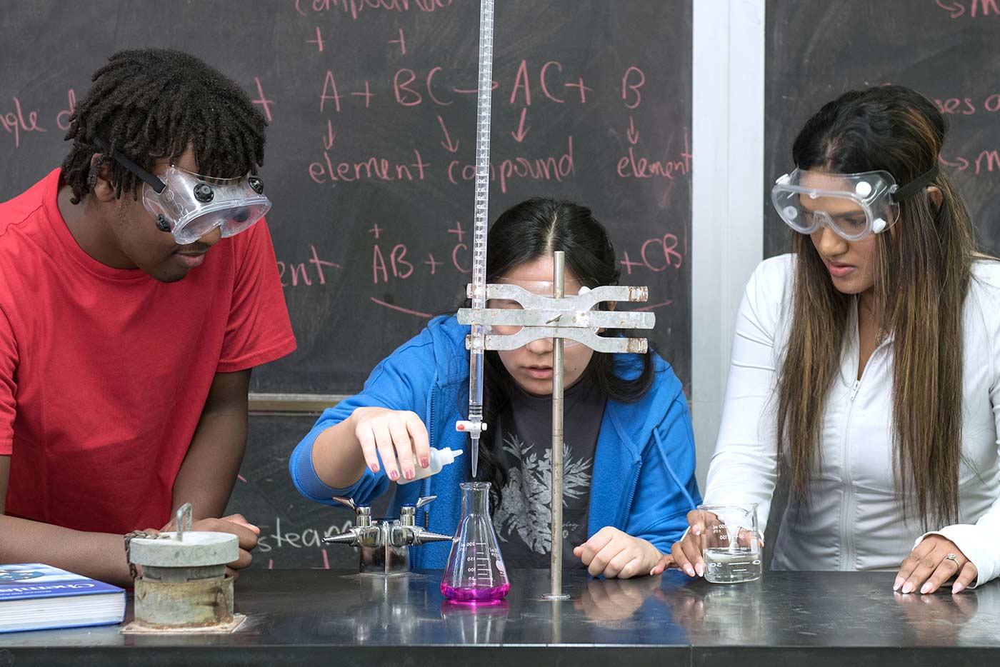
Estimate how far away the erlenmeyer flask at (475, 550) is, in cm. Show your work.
Endpoints: (475, 481), (474, 604)
Actual span ≈ 12.0 cm
Span in the image = √((475 - 474)² + (604 - 481)²) = 123 px
Focal length ≈ 2850 px
Distance from the camera = focal length · actual span / span in the image = 2850 · 12.0 / 123 = 278.0 cm
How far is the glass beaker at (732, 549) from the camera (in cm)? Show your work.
Endpoints: (732, 505), (732, 584)
Actual span ≈ 8.1 cm
Span in the image = 584 - 505 = 79 px
Distance from the camera = focal length · actual span / span in the image = 2850 · 8.1 / 79 = 292.2 cm
